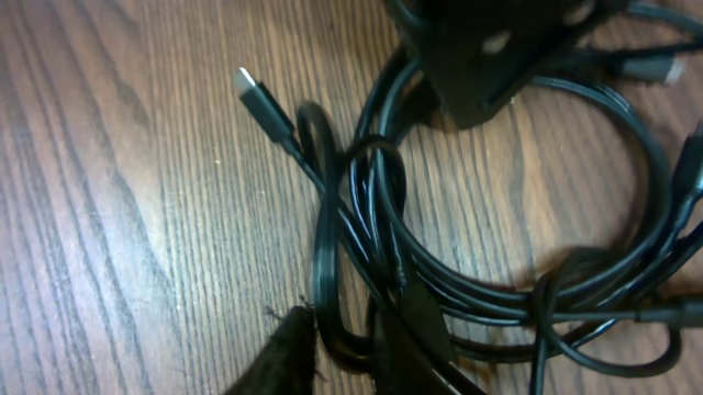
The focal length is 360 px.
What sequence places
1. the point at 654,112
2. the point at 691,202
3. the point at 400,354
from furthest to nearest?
1. the point at 654,112
2. the point at 691,202
3. the point at 400,354

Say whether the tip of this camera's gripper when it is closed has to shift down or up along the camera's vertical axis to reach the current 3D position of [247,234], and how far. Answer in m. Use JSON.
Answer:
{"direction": "up", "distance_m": 0.018}

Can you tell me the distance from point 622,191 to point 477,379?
98mm

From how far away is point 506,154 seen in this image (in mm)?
151

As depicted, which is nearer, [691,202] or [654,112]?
[691,202]

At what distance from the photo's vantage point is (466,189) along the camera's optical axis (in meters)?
0.15

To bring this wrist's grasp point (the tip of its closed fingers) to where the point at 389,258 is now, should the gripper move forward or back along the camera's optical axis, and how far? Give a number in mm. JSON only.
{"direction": "forward", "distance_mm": 47}

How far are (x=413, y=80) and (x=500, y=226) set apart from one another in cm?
7.2

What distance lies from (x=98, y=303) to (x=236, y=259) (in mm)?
64

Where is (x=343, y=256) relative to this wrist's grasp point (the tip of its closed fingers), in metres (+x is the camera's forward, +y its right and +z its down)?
(0.055, -0.002, -0.010)

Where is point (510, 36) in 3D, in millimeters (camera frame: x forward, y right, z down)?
(83, 38, -37)

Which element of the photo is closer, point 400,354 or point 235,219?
point 400,354

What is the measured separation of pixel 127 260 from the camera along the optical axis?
0.15 metres

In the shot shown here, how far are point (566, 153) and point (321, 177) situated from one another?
0.343 feet

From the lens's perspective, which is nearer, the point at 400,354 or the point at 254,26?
the point at 400,354

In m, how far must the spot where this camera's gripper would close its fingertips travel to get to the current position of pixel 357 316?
0.05

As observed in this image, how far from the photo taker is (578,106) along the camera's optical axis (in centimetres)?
15.2

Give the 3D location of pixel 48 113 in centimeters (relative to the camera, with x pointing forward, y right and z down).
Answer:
(16.5, -14.0, -3.9)

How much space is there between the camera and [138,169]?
0.16m

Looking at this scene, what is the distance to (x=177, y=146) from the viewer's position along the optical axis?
160mm

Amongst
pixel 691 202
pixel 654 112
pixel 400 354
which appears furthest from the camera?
pixel 654 112

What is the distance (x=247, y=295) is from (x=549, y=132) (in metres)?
0.15

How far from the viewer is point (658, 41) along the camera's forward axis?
15.4 centimetres

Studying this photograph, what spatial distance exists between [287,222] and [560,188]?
116mm

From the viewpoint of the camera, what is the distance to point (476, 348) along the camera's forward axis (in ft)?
0.46

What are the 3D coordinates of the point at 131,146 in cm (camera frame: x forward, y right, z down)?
(16.1, -9.9, -2.3)

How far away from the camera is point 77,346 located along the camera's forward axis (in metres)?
0.15
